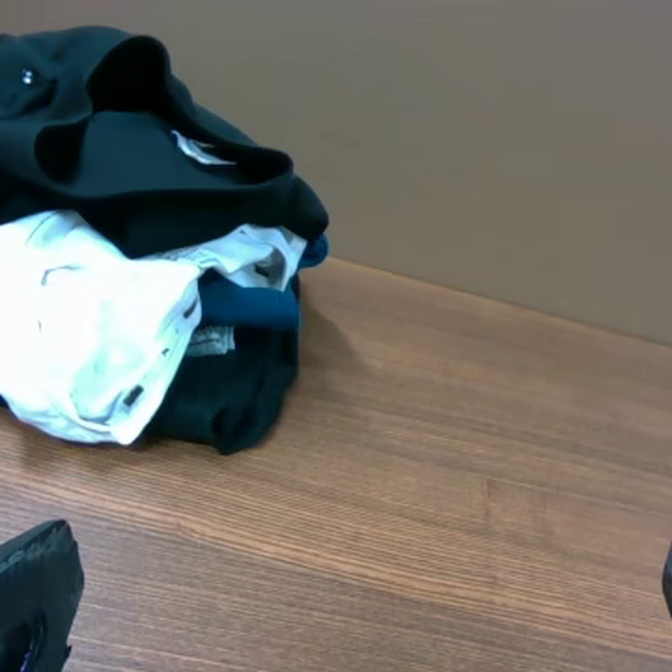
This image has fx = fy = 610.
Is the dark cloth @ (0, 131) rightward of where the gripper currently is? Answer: no
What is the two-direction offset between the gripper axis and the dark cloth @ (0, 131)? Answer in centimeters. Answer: left by 17.8 cm / up by 3.5 cm
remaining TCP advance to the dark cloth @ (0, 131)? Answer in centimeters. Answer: 22.5 cm
